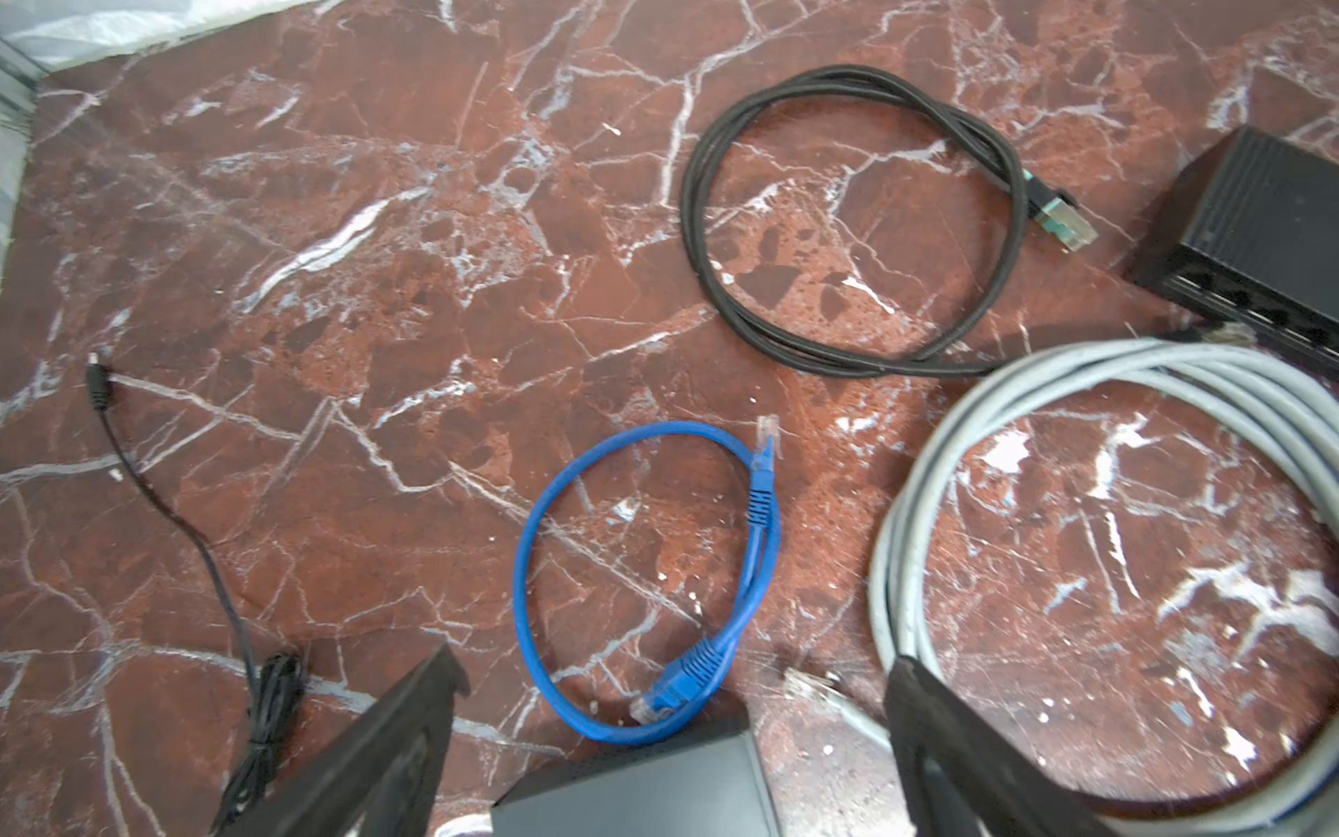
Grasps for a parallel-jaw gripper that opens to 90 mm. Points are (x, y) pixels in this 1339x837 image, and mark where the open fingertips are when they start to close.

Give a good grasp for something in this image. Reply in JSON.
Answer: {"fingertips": [[963, 270], [1025, 294]]}

